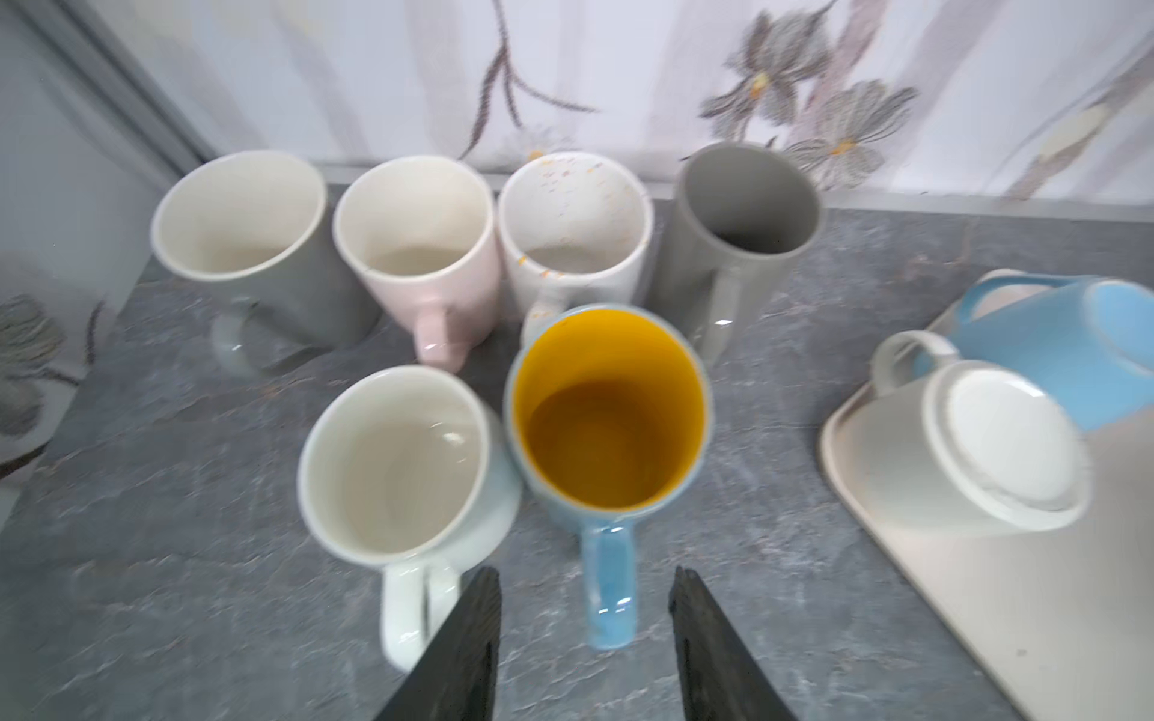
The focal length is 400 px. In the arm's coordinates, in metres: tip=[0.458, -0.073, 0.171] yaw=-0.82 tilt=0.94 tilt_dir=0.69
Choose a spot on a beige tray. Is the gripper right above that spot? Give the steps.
Beige tray: at (1043, 602)
Where the gripper would land: (564, 578)
Gap right in the picture ≈ 0.292 m
Gap up in the picture ≈ -0.014 m
Picture right, in the arm's axes = (cos(yaw), sin(yaw)) = (cos(-0.82), sin(-0.82)) = (0.682, -0.731)
Picture up, in the arm's axes = (-sin(yaw), cos(yaw)) = (0.731, 0.682)
Move = gap right × picture right + gap up × picture up = 0.292 × (0.682, -0.731) + (-0.014) × (0.731, 0.682) = (0.189, -0.223) m
New position = tip + move = (0.458, -0.073) + (0.189, -0.223) = (0.647, -0.296) m
Length of the move = √(0.189² + (-0.223)²) = 0.292 m
Lined up (within 0.02 m)? 0.292 ≥ 0.02, so no
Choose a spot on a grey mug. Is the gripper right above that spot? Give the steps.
Grey mug: at (751, 181)
Where the gripper would land: (564, 578)
Gap right in the picture ≈ 0.104 m
Gap up in the picture ≈ 0.195 m
Picture right, in the arm's axes = (cos(yaw), sin(yaw)) = (cos(-0.82), sin(-0.82)) = (0.682, -0.731)
Picture up, in the arm's axes = (-sin(yaw), cos(yaw)) = (0.731, 0.682)
Move = gap right × picture right + gap up × picture up = 0.104 × (0.682, -0.731) + 0.195 × (0.731, 0.682) = (0.213, 0.057) m
New position = tip + move = (0.458, -0.073) + (0.213, 0.057) = (0.671, -0.016) m
Length of the move = √(0.213² + 0.057²) = 0.220 m
Lined up (within 0.02 m)? 0.220 ≥ 0.02, so no
